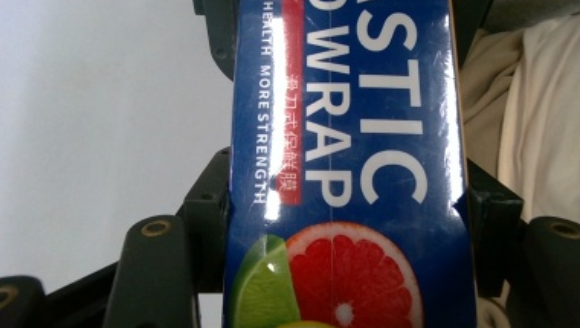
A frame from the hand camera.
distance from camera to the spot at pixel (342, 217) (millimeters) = 64
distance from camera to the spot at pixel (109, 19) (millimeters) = 253
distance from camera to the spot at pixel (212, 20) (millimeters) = 86
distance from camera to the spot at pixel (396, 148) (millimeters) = 65
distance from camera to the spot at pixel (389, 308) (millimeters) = 62
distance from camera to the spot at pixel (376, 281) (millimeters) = 62
